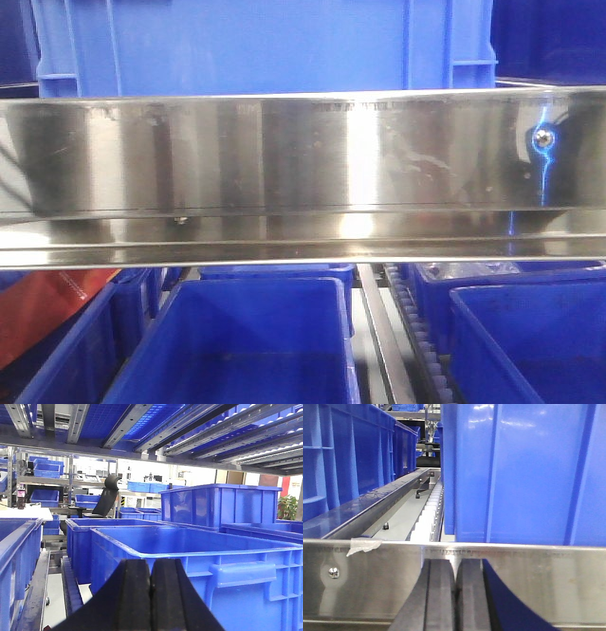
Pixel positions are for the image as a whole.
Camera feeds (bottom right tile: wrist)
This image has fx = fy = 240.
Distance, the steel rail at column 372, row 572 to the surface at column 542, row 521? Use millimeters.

147 mm.

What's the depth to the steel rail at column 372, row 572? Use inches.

7.8 in.

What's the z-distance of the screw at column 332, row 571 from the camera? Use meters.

0.202 m.

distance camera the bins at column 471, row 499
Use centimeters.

20.1 cm.

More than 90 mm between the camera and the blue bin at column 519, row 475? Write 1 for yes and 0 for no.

1

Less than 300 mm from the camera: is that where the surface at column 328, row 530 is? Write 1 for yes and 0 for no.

1

